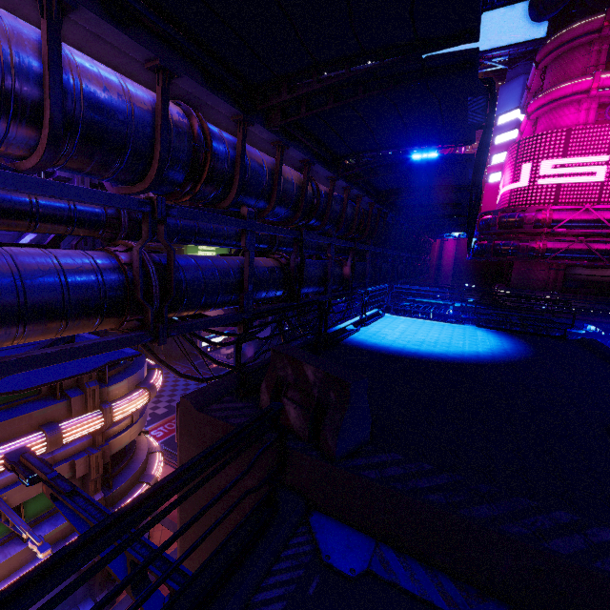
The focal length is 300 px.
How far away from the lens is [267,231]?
7.82m

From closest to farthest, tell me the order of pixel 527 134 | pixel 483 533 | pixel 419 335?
pixel 483 533, pixel 419 335, pixel 527 134

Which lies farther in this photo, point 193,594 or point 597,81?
point 597,81

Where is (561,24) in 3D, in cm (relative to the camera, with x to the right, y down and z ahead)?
(2379, -2600, 2825)

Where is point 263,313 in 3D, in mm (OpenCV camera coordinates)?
(-653, 128, 4805)

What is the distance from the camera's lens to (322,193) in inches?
427

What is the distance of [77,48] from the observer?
4.65 m

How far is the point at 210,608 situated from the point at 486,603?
227cm

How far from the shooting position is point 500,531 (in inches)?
101

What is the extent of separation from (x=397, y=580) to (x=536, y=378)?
534 centimetres

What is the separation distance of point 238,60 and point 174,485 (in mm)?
6433

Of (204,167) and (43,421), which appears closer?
(204,167)

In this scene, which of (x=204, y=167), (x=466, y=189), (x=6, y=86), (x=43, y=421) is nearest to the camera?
(x=6, y=86)

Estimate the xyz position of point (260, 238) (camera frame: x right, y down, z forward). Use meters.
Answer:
(-1.35, -2.01, 9.26)

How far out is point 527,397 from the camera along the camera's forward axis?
17.3ft

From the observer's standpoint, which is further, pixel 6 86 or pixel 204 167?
pixel 204 167

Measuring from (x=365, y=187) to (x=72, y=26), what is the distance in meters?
10.6

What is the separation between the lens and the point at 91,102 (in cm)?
420

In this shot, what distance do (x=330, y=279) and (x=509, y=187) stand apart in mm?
28763

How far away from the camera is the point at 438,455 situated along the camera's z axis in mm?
3539

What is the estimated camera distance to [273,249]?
9.94m

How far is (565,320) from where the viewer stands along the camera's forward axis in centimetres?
1912

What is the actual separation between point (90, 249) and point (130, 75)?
282 inches
